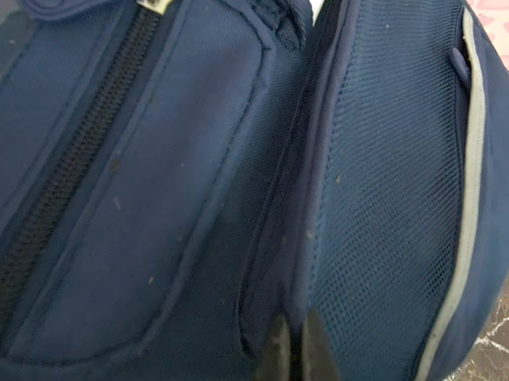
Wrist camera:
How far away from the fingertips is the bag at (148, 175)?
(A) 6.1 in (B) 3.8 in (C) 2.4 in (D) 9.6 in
C
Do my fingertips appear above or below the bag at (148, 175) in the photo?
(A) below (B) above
A
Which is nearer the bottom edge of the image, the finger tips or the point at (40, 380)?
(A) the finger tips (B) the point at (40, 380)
B
